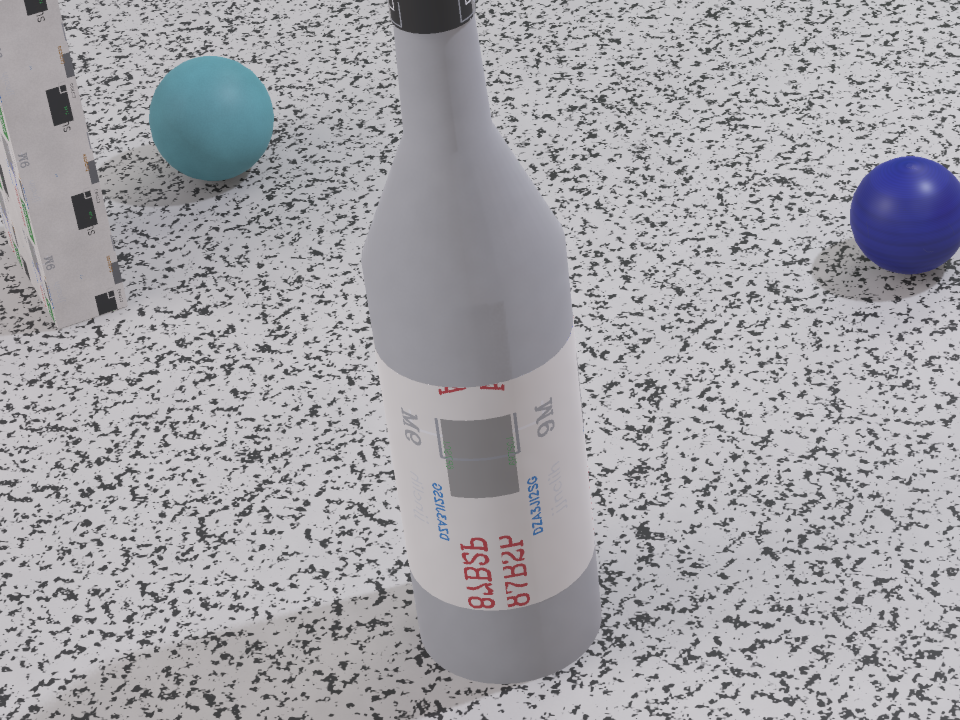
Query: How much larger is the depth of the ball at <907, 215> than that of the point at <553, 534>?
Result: Relative to the point at <553, 534>, the ball at <907, 215> is further back by 7.8 inches.
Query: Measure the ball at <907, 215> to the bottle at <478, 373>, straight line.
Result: The vector from the ball at <907, 215> to the bottle at <478, 373> has a length of 13.1 inches.
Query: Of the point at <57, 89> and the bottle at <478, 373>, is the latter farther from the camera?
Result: No
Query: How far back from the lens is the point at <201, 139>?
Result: The estimated depth of the point at <201, 139> from the camera is 49.8 inches.
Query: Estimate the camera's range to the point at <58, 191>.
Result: From the lens, the point at <58, 191> is about 45.9 inches away.
